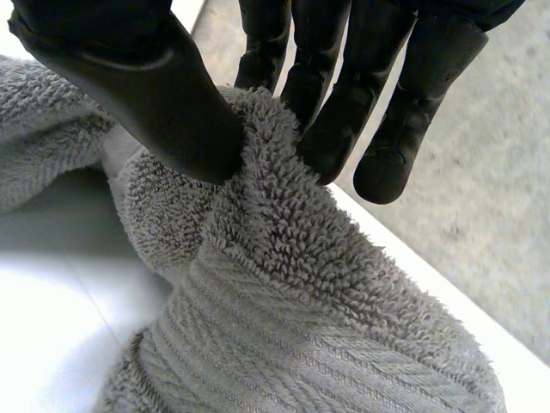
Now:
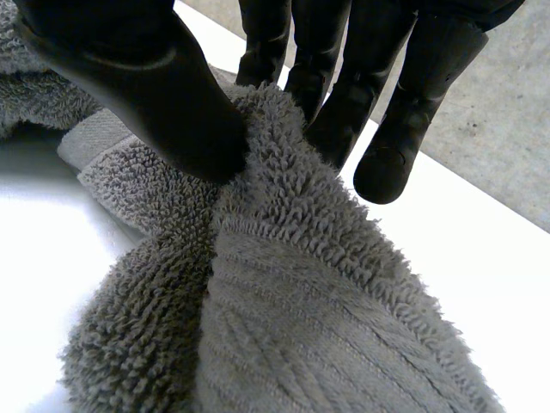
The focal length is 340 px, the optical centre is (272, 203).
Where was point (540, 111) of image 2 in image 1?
[516, 229]
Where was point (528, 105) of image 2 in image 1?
[505, 222]
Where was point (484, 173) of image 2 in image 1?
[463, 276]
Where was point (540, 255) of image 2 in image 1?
[511, 368]
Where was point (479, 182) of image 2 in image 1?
[459, 284]
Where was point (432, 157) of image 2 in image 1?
[417, 253]
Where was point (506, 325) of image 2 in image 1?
out of view
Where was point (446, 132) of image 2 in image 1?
[431, 232]
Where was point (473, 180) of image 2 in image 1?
[453, 280]
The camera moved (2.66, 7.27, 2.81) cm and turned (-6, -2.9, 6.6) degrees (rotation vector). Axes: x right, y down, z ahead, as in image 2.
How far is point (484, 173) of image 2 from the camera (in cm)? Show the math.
Match in image 1: (463, 276)
Lens distortion: small
Without the rotation = (463, 276) rotated by (6, 2.9, -6.6) degrees = (489, 218)
Shift in y = 218 − 173 = 45 px
Pixels from centre = 218 − 203 = 15 px
Depth = (focal length × move down − pixels from centre × move ahead) / shift = (340 × 7.27 − 15 × 2.81) / 45 = (2471.8 − 42.15) / 45 = 2429.65 / 45 = 54.0 cm
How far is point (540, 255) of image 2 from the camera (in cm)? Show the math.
Match in image 1: (511, 368)
Lens distortion: small
Without the rotation = (511, 368) rotated by (6, 2.9, -6.6) degrees = (543, 303)
Shift in y = 303 − 255 = 48 px
Pixels from centre = 303 − 203 = 100 px
Depth = (focal length × move down − pixels from centre × move ahead) / shift = (340 × 7.27 − 100 × 2.81) / 48 = (2471.8 − 281) / 48 = 2190.8 / 48 = 45.6 cm
